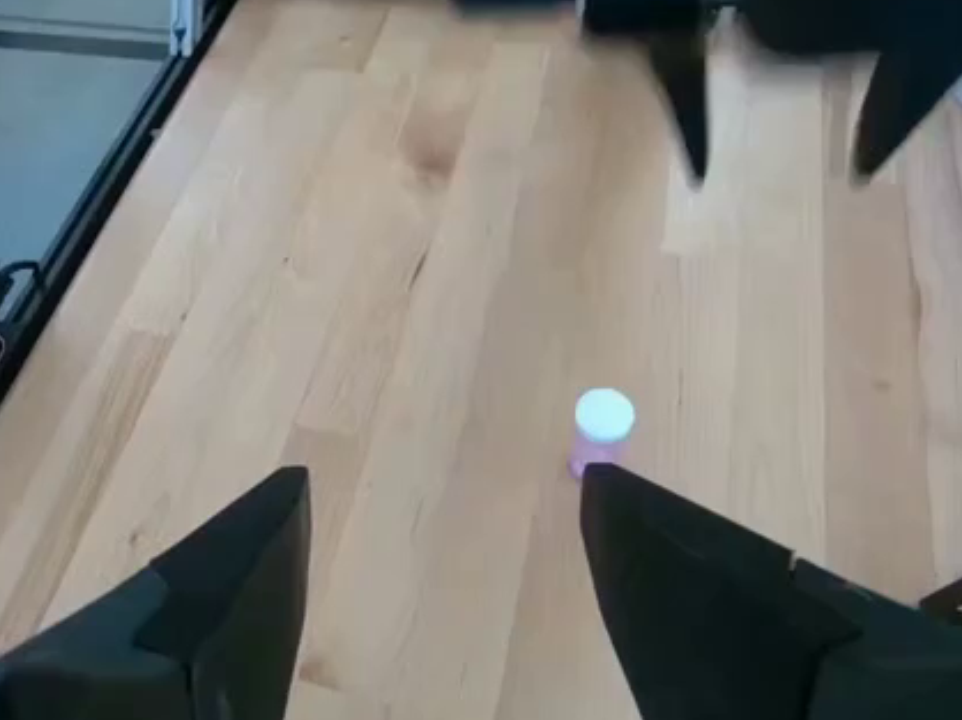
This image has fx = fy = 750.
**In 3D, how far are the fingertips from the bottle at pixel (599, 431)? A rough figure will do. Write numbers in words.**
twenty-five centimetres

